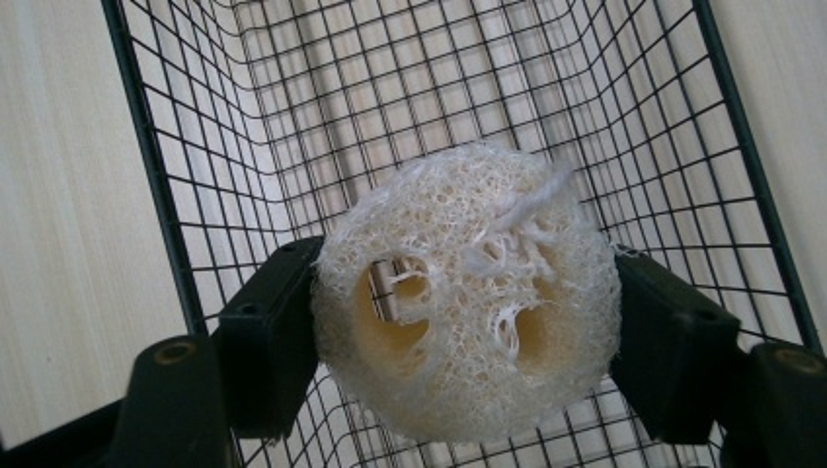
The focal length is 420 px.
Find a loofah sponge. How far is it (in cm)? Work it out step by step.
Pixel: (467, 293)
Edge pixels: (333, 370), (594, 226)
Span in pixels = sqrt((594 - 333)^2 + (370 - 226)^2) = 298 px
Real span: about 5.5 cm
Depth = focal length * real span / span in pixels = 420 * 5.5 / 298 = 7.8 cm
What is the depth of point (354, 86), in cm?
18.7
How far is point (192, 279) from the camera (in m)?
0.11
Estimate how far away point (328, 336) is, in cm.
8.1
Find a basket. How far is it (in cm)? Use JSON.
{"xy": [291, 94], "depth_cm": 18.9}
